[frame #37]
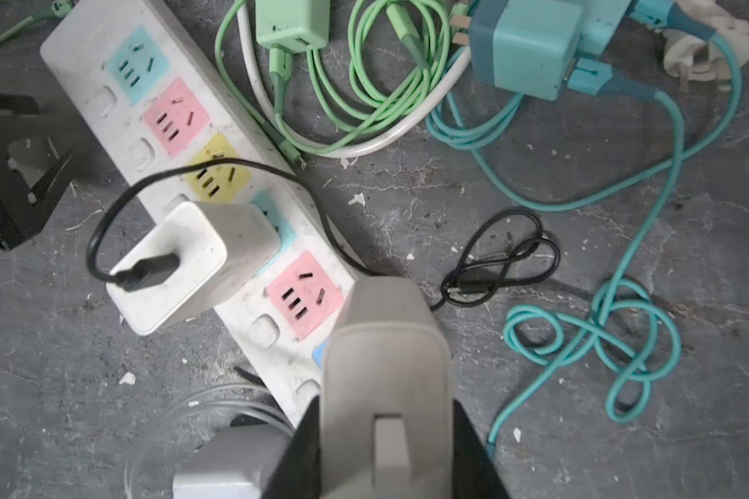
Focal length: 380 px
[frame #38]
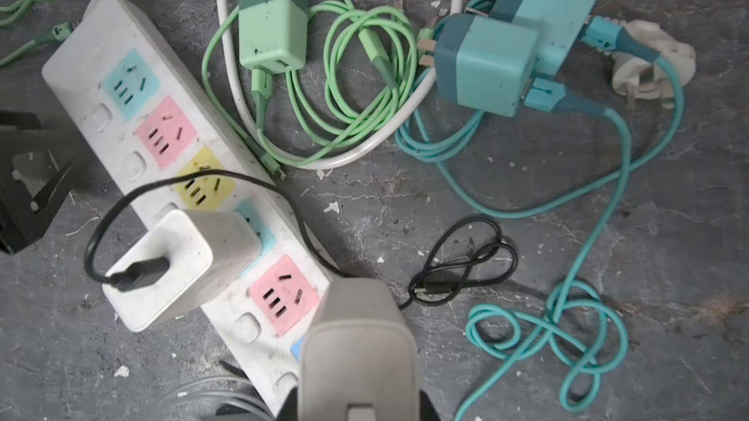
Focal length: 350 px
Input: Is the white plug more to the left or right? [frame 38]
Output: left
